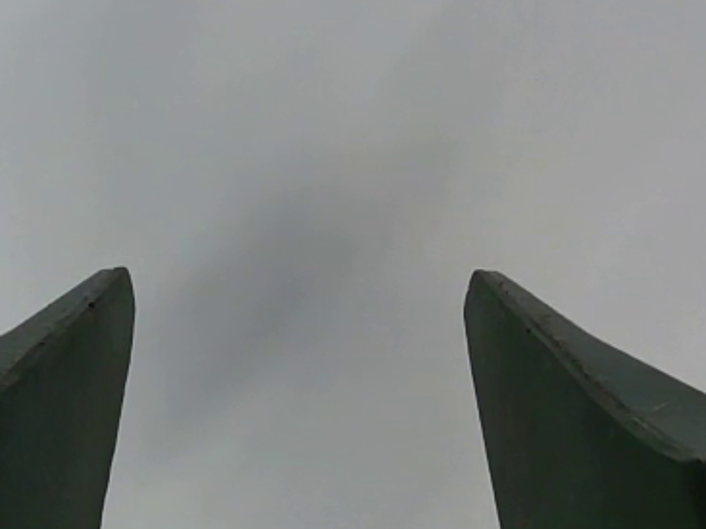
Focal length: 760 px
The spot at pixel (112, 241) — depth?
Answer: roughly 28.8 cm
Is the spot at pixel (666, 518) in excess of 17 cm from the lens? Answer yes or no.
Answer: no
From where the camera stands, is the spot at pixel (691, 24) or the spot at pixel (170, 528) closer?
Answer: the spot at pixel (170, 528)
Give the depth of the spot at pixel (70, 483) relative to the camera.
Answer: roughly 10.9 cm
Which one is closer up, the spot at pixel (541, 356) or the spot at pixel (141, 472)?
Answer: the spot at pixel (541, 356)
How far apart, point to point, are the spot at pixel (70, 483) and the spot at pixel (170, 528)?
Answer: roughly 18.0 cm
